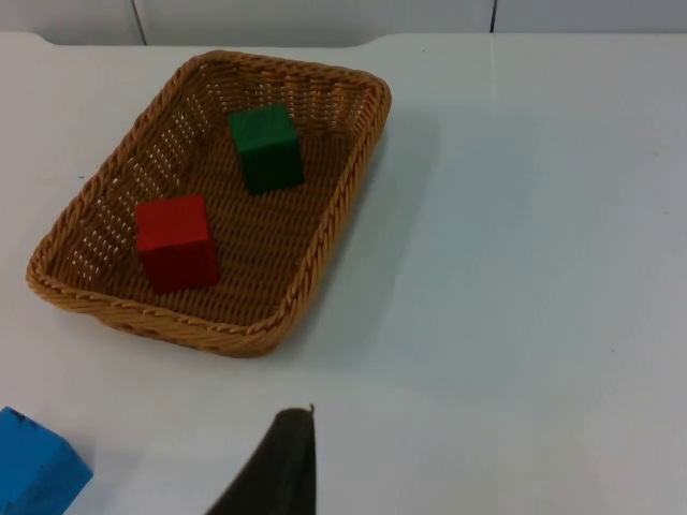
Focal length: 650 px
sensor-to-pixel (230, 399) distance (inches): 18
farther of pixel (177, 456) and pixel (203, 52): pixel (203, 52)
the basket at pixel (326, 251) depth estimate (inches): 18
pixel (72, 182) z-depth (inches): 23
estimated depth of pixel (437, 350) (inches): 18
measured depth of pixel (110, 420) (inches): 17
